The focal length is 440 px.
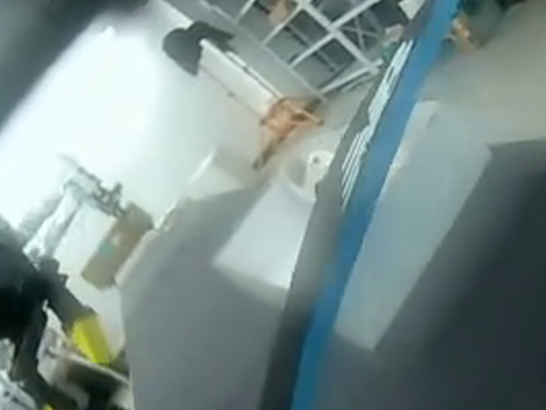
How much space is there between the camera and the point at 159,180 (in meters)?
4.579

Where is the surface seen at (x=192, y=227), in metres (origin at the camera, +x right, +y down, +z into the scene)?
(-0.333, 0.088, 1.793)

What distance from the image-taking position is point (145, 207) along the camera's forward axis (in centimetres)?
448.2

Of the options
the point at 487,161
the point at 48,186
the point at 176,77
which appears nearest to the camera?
the point at 487,161

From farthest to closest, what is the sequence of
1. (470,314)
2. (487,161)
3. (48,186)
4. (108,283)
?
(108,283) > (48,186) > (487,161) > (470,314)

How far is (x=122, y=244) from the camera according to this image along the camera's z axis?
409.5 centimetres

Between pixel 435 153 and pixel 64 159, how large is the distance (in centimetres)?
150.5

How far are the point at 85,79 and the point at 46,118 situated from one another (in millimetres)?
588

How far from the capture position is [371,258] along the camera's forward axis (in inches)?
16.64

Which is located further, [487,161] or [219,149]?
[219,149]

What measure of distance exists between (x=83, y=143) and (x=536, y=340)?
4620 mm

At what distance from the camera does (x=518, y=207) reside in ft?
1.290

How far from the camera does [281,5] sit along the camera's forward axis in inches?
167.97

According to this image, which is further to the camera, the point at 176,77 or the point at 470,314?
the point at 176,77

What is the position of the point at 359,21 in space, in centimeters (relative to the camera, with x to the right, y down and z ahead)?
(83.2, -190.2, 410.4)

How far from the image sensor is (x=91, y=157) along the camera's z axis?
14.061ft

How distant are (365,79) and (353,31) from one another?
0.560 m

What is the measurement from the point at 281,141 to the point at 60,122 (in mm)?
2526

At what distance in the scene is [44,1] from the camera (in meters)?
3.885

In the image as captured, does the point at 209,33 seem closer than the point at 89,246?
No

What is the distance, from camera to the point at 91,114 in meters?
4.329

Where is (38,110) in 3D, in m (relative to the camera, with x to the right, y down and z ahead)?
(-2.457, -1.122, 4.089)

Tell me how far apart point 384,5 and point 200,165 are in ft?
8.381
